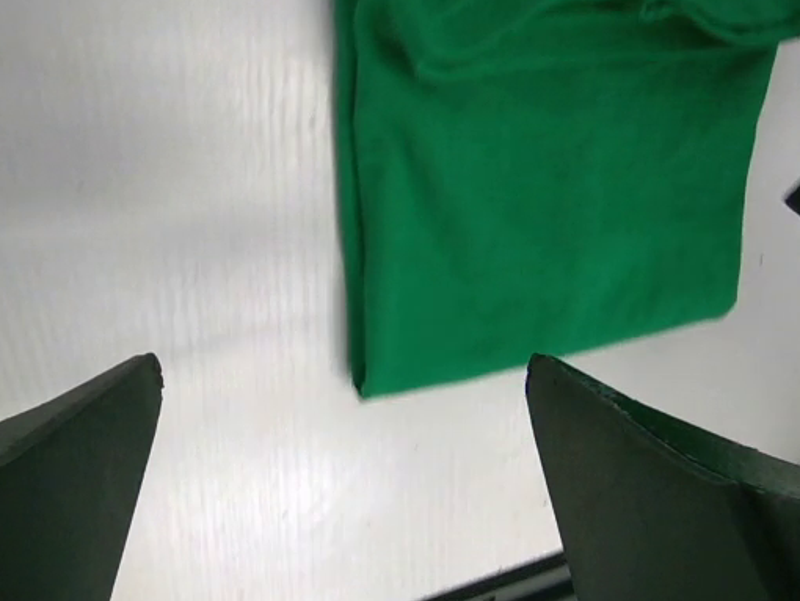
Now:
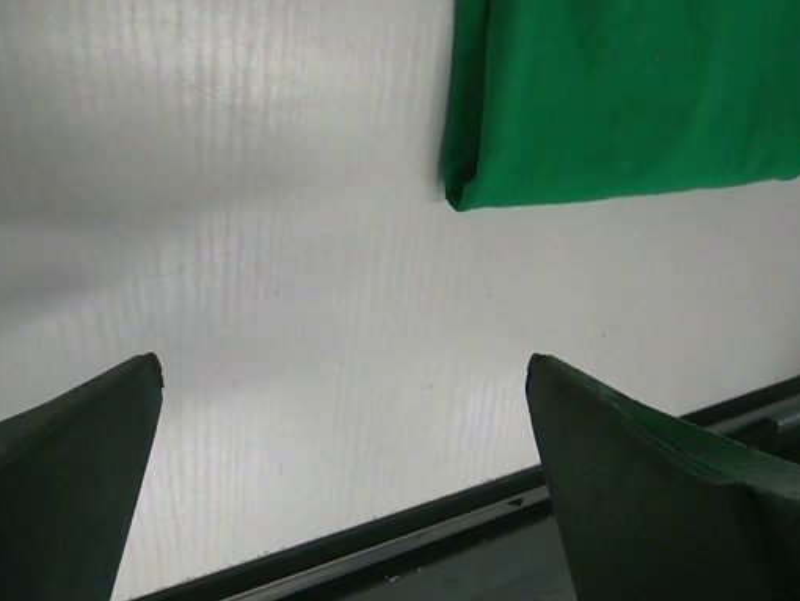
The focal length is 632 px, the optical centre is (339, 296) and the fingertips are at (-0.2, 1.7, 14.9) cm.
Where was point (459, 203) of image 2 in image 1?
[361, 391]
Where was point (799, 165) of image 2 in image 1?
[719, 307]
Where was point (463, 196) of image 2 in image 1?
[363, 388]
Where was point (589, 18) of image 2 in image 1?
[455, 246]
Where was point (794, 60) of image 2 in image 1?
[692, 226]
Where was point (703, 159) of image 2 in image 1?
[600, 325]
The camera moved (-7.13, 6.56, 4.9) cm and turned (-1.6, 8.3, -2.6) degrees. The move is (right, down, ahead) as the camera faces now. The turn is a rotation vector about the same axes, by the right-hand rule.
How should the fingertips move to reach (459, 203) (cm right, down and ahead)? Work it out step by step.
Match in image 1: (361, 391)
Lens distortion: small
With the camera's turn undone = (361, 391) rotated by (1.6, -8.3, 2.6) degrees = (265, 372)
Disparity in x = 265 - 459 = -194 px
Pixels from centre = 265 - 339 = -74 px
Depth = (focal length * move right - pixels from centre * move ahead) / disparity = (632 * (-7.13) - (-74) * 4.9) / (-194) = (-4506.16 - (-362.6)) / (-194) = -4143.56 / (-194) = 21.4 cm
Right of the camera = (x - centre x) * depth / focal length = (459 - 339) * 21.4 / 632 = 4.1 cm
Down from the camera = (y - centre y) * depth / focal length = (203 - 296) * 21.4 / 632 = -3.1 cm
From the fingertips = (right, down, depth) - fingertips = (4.1, -3.1, 21.4) - (-0.2, 1.7, 14.9) = (4.3, -4.8, 6.5) cm
Between the fingers? no
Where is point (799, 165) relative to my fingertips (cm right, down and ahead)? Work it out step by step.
Match in image 1: (719, 307)
Lens distortion: small
With the camera's turn undone = (719, 307) rotated by (1.6, -8.3, 2.6) degrees = (603, 303)
Disparity in x = 603 - 799 = -196 px
Pixels from centre = 603 - 339 = 264 px
Depth = (focal length * move right - pixels from centre * move ahead) / disparity = (632 * (-7.13) - 264 * 4.9) / (-196) = (-4506.16 - 1293.6) / (-196) = -5799.76 / (-196) = 29.6 cm
Right of the camera ≈ 22.0 cm
Down from the camera ≈ -6.2 cm
From the fingertips = (right, down, depth) - fingertips = (22.0, -6.2, 29.6) - (-0.2, 1.7, 14.9) = (22.2, -7.9, 14.7) cm
Between the fingers? no
